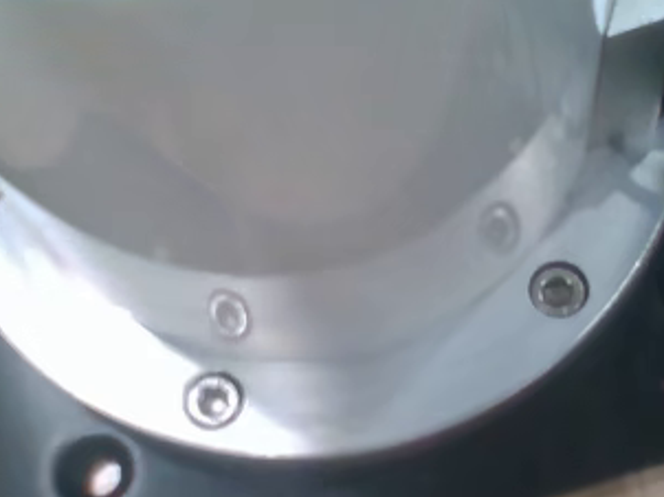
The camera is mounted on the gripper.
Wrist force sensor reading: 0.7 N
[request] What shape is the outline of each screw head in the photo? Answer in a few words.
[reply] Round, like a circle
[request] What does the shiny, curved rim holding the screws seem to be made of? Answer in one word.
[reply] Metal
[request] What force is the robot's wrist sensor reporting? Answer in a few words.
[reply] 0.7 N
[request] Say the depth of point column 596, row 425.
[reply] 202 mm
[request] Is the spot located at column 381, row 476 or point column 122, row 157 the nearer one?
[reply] point column 122, row 157
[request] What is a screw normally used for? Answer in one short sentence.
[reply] It is used to fasten parts together.
